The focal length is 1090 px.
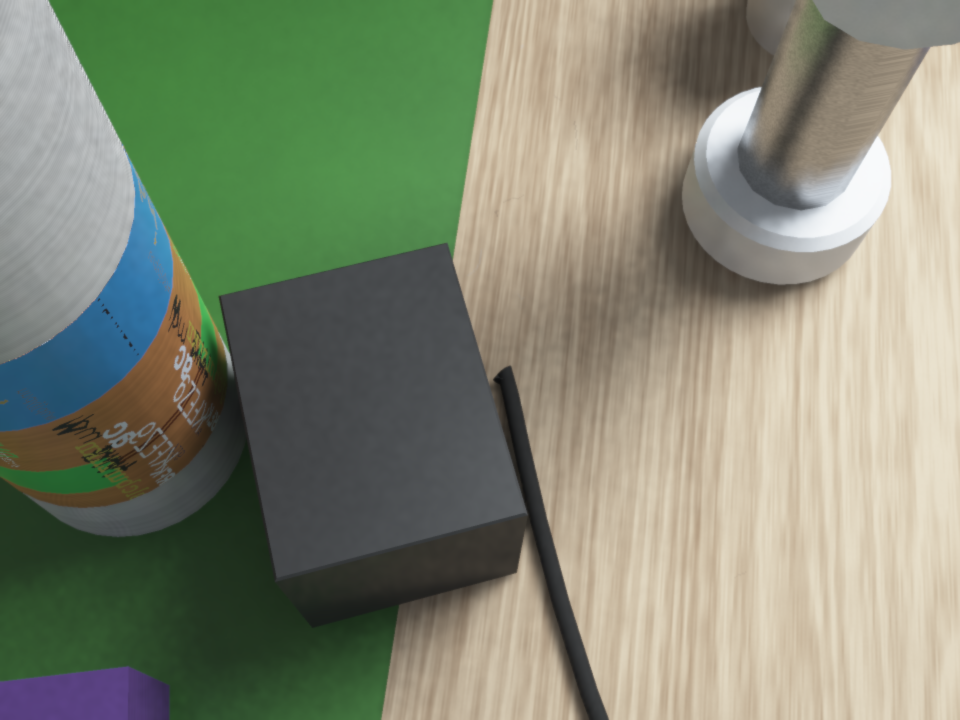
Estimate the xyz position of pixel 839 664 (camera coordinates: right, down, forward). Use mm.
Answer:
(127, 107, 384)

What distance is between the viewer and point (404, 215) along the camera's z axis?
454mm

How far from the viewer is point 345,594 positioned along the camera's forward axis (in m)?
0.352

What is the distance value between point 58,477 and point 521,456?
16.2 cm

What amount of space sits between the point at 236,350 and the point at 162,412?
0.096 ft

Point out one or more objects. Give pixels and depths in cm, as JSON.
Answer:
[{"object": "box", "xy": [373, 435], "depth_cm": 32.9}]

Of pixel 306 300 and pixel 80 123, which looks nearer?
pixel 80 123

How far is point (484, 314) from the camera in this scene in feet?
1.431

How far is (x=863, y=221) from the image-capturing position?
415mm

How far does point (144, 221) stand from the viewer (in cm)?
28.5

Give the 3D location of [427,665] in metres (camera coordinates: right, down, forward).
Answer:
(-0.018, 0.107, 0.383)

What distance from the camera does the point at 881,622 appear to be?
0.390 metres

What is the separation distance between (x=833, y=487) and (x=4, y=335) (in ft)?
0.966

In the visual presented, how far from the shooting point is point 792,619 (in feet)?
1.280

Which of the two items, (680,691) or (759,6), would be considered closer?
(680,691)

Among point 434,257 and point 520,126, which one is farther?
point 520,126

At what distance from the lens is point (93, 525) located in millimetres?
387

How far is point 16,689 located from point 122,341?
0.123m
